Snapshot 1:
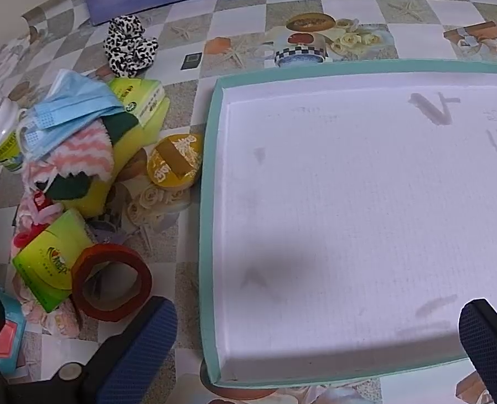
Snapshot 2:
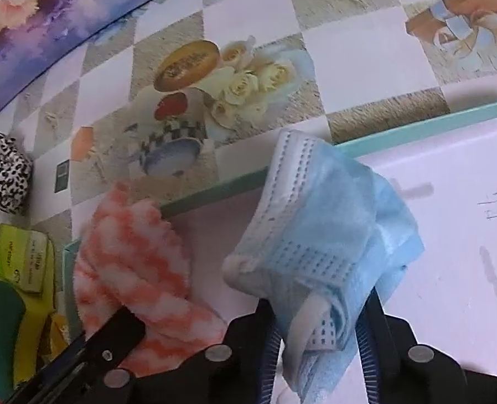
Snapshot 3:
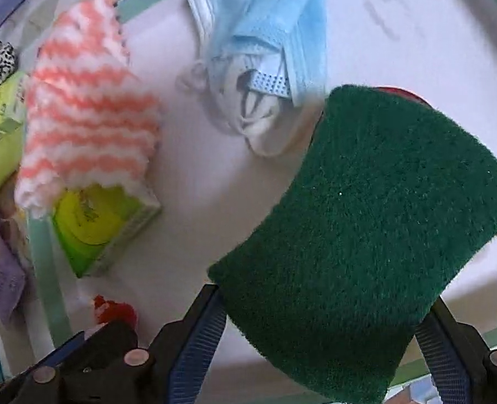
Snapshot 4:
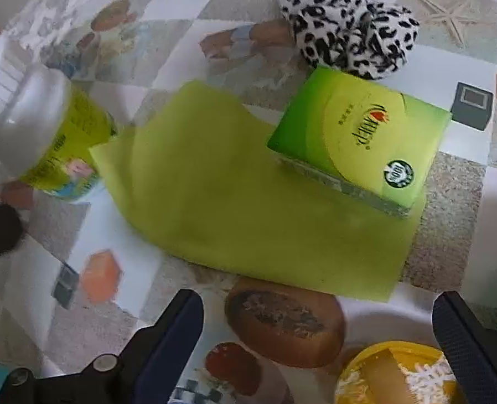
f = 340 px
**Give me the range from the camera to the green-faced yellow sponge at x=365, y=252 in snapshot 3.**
9.5 cm

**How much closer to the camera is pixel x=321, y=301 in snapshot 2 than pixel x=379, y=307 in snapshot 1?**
10.5 cm

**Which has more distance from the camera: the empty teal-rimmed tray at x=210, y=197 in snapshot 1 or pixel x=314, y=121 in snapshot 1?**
pixel x=314, y=121 in snapshot 1

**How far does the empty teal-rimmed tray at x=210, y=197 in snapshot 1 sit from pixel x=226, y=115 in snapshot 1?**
9.1 cm

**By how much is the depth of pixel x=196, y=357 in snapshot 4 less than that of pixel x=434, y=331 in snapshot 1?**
3.7 cm

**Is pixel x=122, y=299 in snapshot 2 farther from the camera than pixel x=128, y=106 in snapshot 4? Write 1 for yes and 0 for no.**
0

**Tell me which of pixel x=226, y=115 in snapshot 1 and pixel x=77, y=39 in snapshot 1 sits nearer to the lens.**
pixel x=226, y=115 in snapshot 1

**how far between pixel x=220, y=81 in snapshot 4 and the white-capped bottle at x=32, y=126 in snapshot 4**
10.8 cm

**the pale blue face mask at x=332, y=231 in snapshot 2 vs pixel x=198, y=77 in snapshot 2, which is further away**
pixel x=198, y=77 in snapshot 2

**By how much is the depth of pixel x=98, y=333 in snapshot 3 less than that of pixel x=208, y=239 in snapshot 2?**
4.8 cm

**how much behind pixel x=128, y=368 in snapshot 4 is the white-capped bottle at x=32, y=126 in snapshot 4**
5.7 cm

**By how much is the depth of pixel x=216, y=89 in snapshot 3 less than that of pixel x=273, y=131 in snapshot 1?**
12.2 cm

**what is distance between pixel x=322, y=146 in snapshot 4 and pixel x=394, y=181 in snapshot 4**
3.1 cm

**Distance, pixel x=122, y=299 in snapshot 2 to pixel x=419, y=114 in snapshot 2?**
17.9 cm

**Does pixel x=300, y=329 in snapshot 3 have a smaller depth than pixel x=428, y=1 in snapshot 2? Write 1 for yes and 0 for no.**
1

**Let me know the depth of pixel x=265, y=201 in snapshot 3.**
15.9 cm

